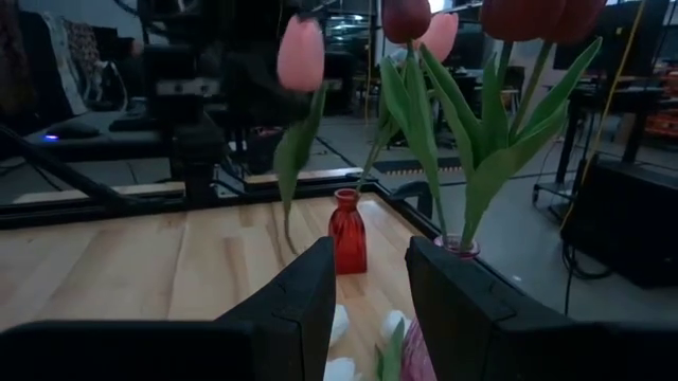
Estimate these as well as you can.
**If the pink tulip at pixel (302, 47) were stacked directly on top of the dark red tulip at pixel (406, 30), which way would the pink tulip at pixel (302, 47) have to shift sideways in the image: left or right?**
right

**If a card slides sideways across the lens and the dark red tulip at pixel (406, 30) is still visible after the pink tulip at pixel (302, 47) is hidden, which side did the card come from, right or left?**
left

